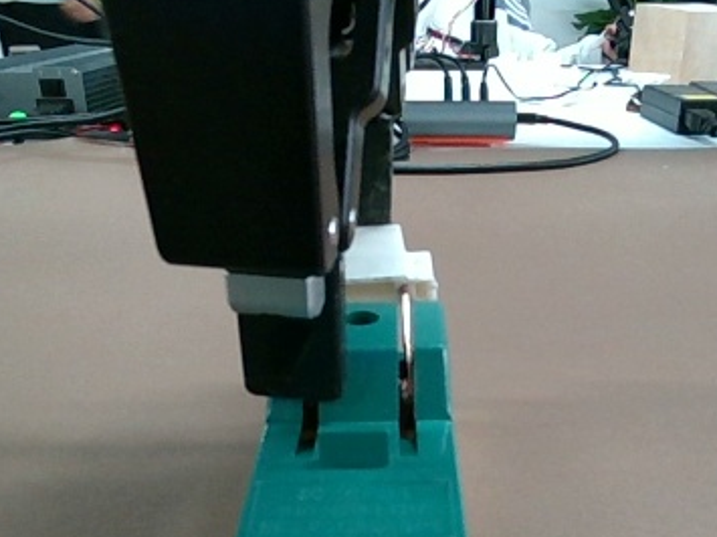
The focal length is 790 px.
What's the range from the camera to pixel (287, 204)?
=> 5.1 in
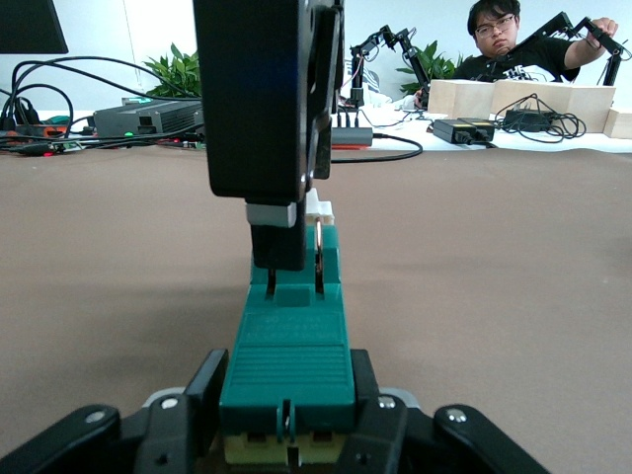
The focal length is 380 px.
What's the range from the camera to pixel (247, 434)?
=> 4.8 in
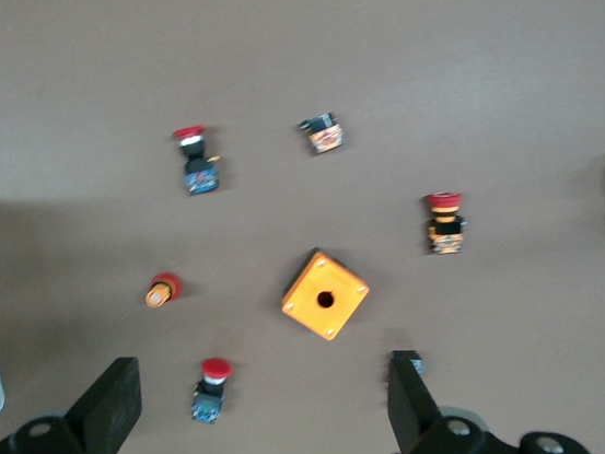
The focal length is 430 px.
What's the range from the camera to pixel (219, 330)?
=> 22.2 in
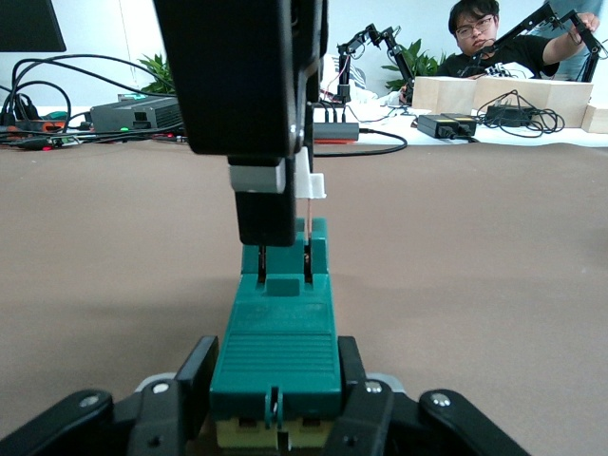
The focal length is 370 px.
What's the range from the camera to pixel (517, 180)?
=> 16.5 in
